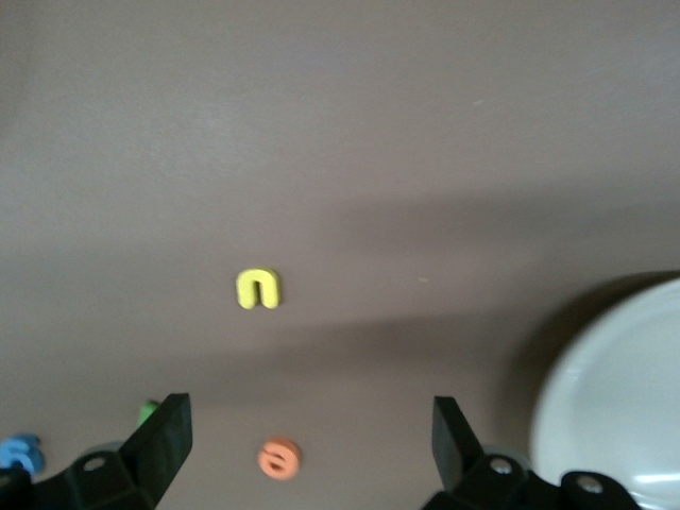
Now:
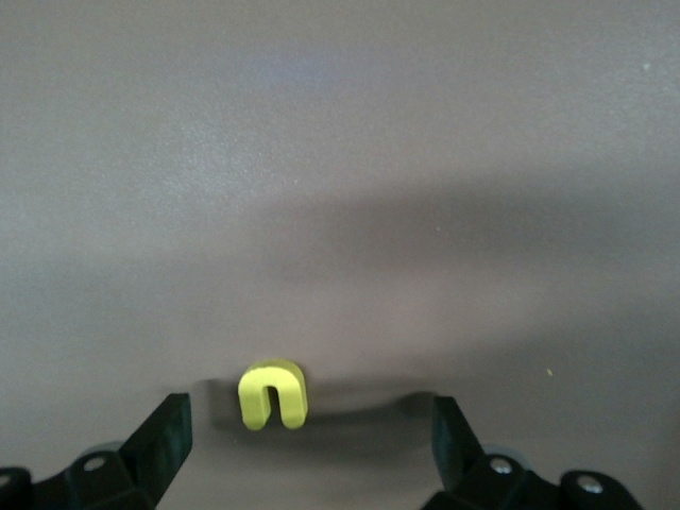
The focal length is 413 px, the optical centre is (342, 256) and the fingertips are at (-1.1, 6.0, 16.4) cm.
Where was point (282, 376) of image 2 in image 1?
[264, 275]
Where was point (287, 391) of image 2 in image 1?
[267, 285]
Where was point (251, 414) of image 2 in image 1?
[243, 298]
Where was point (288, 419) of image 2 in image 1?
[267, 302]
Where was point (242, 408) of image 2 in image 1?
[238, 293]
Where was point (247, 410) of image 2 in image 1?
[241, 295]
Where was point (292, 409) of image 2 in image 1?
[270, 296]
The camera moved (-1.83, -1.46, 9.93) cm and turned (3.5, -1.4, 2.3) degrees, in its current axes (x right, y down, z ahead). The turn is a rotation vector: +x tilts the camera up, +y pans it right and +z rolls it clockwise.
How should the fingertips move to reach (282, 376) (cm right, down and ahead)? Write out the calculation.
Match in image 1: (264, 275)
Lens distortion: small
Without the rotation = (264, 275) rotated by (-3.5, 1.4, -2.3) degrees = (275, 303)
Disparity in y = 303 − 376 = -73 px
Pixels from centre = 303 − 256 = 47 px
Depth = (focal length × move down − pixels from centre × move ahead) ÷ disparity = (413 × (-1.46) − 47 × 9.93) ÷ (-73) = (-602.98 − 466.71) ÷ (-73) = -1069.69 ÷ (-73) = 14.7 cm
Right of the camera = (x − centre x) × depth ÷ focal length = (282 − 342) × 14.7 ÷ 413 = -2.1 cm
Down from the camera = (y − centre y) × depth ÷ focal length = (376 − 256) × 14.7 ÷ 413 = 4.3 cm
From the fingertips = (right, down, depth) − fingertips = (-2.1, 4.3, 14.7) − (-1.1, 6.0, 16.4) = (-1.0, -1.7, -1.7) cm
Between the fingers? no
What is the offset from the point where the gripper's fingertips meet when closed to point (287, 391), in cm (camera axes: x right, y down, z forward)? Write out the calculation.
Match in image 1: (267, 285)
Lens distortion: small
Without the rotation = (267, 285) rotated by (-3.5, 1.4, -2.3) degrees = (279, 313)
Disparity in y = 313 − 391 = -78 px
Pixels from centre = 313 − 256 = 57 px
Depth = (focal length × move down − pixels from centre × move ahead) ÷ disparity = (413 × (-1.46) − 57 × 9.93) ÷ (-78) = (-602.98 − 566.01) ÷ (-78) = -1168.99 ÷ (-78) = 15.0 cm
Right of the camera = (x − centre x) × depth ÷ focal length = (287 − 342) × 15.0 ÷ 413 = -2.0 cm
Down from the camera = (y − centre y) × depth ÷ focal length = (391 − 256) × 15.0 ÷ 413 = 4.9 cm
From the fingertips = (right, down, depth) − fingertips = (-2.0, 4.9, 15.0) − (-1.1, 6.0, 16.4) = (-0.9, -1.1, -1.4) cm
Between the fingers? maybe
